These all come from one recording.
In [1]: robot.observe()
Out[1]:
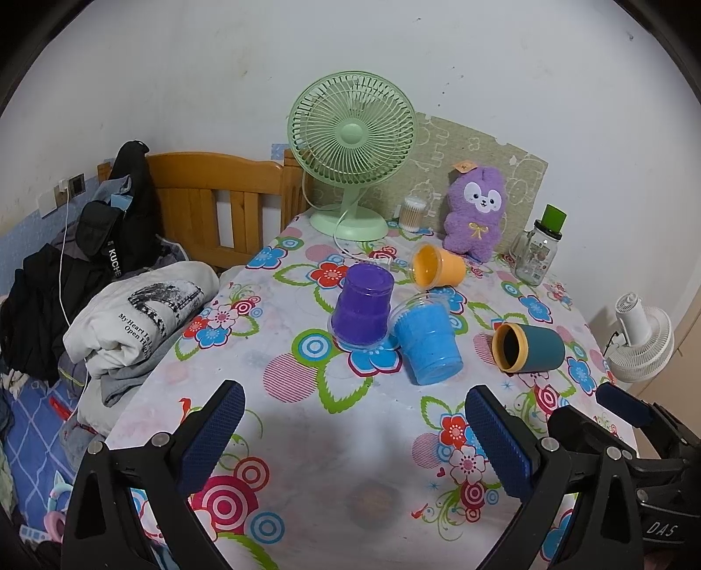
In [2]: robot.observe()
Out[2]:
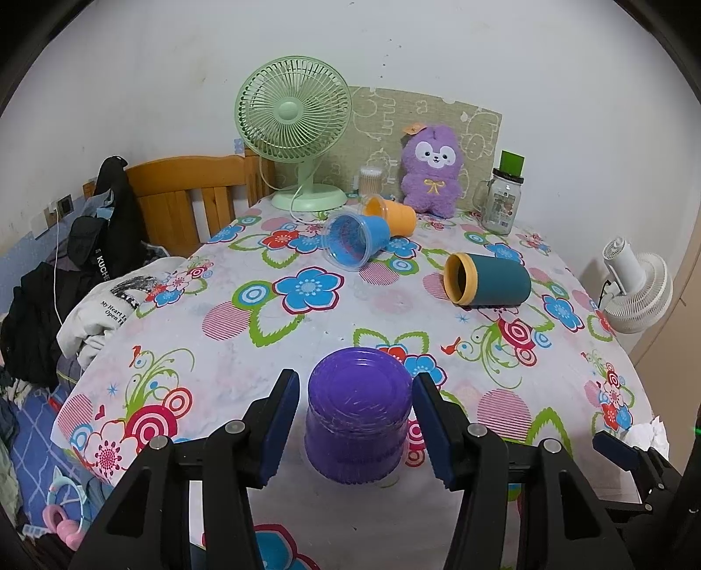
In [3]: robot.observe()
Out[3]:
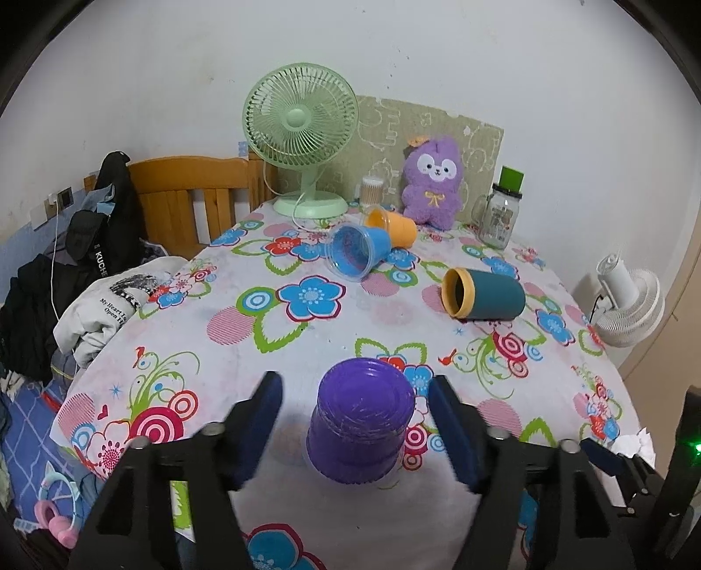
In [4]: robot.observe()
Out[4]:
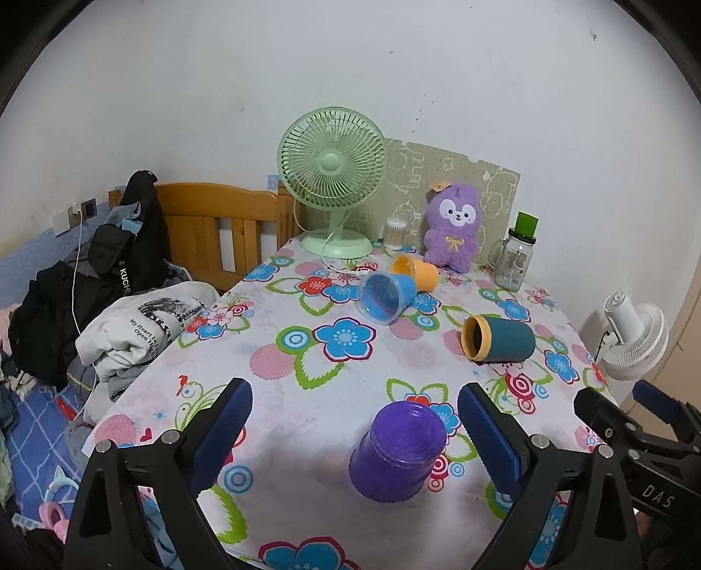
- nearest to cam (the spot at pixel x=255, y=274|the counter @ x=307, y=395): The counter @ x=307, y=395
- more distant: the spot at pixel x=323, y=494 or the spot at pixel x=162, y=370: The spot at pixel x=162, y=370
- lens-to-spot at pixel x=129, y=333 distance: 0.373 m
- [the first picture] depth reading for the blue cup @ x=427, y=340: 0.268 m
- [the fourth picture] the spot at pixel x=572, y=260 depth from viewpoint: 0.619 m
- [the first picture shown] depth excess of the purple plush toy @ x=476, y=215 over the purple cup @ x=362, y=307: 0.230 m
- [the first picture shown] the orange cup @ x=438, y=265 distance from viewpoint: 0.396 m
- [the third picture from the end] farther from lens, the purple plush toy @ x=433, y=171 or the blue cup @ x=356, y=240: The purple plush toy
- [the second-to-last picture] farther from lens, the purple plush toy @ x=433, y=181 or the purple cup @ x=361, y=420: The purple plush toy
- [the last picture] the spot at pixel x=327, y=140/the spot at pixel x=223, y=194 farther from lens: The spot at pixel x=223, y=194
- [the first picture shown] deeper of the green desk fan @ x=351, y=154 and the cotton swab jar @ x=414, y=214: The cotton swab jar
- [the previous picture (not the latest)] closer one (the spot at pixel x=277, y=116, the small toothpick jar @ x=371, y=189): The spot at pixel x=277, y=116
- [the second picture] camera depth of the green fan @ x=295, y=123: 0.384 m
